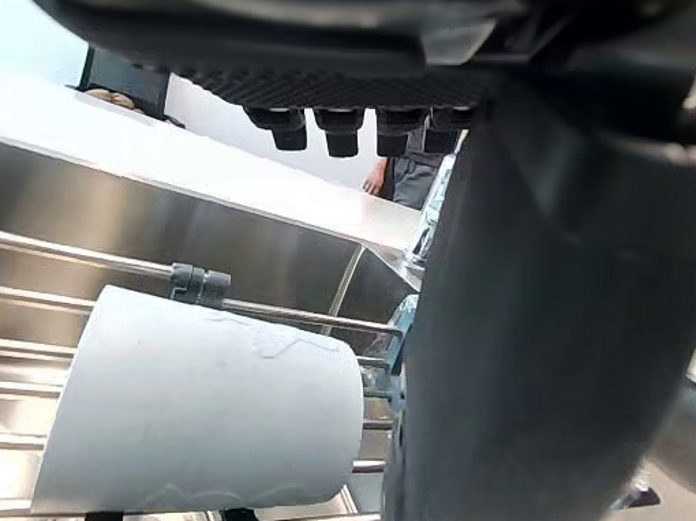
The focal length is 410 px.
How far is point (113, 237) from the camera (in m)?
0.359
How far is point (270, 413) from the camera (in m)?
0.145
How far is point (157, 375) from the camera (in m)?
0.133
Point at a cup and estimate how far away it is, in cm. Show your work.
Location: (197, 408)
Edges: (60, 393), (354, 459)
Size in the image = √((354 − 60)² + (459 − 393)²) = 301 px
Real size ≈ 10.2 cm
Distance = focal length × real size ÷ size in the image = 410 × 10.2 ÷ 301 = 13.9 cm
